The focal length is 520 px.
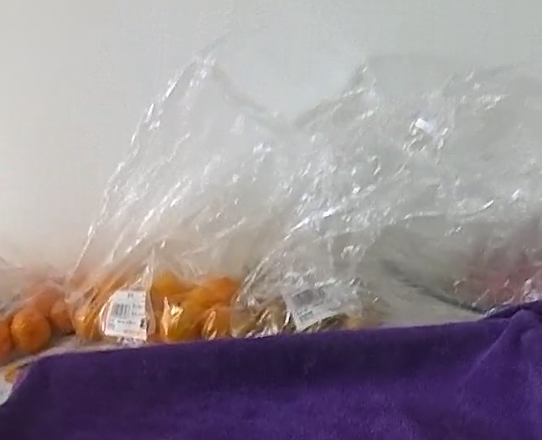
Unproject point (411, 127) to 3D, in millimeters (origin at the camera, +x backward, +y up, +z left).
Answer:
(-256, 49, -69)

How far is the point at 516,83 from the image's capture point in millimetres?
231

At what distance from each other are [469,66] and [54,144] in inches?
15.73

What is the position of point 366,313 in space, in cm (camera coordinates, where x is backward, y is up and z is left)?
(-33.4, -6.1, -6.3)

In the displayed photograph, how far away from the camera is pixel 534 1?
15.46 inches

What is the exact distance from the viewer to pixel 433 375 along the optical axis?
0.277 m

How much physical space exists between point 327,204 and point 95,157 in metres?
0.261

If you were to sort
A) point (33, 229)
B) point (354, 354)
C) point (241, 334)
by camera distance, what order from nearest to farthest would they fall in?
point (354, 354) → point (241, 334) → point (33, 229)

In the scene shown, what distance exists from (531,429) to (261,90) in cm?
35.2

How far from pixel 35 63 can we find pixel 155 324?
1.021 feet

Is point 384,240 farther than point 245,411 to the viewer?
Yes

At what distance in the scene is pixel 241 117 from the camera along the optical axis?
39.5 centimetres

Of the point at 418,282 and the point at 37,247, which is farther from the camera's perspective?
the point at 37,247

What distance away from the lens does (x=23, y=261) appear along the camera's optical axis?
53.6 centimetres

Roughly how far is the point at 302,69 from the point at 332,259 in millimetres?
188

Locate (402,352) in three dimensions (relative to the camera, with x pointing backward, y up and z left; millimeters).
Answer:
(-288, -77, -77)

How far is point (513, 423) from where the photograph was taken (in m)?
0.226

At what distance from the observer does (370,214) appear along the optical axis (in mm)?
335

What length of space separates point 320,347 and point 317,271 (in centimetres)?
6.3

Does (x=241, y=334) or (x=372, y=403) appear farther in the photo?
(x=241, y=334)

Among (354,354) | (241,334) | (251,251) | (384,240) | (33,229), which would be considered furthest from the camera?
(33,229)

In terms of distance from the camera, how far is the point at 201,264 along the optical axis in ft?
1.365

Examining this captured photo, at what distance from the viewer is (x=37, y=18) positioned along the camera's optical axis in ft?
1.549
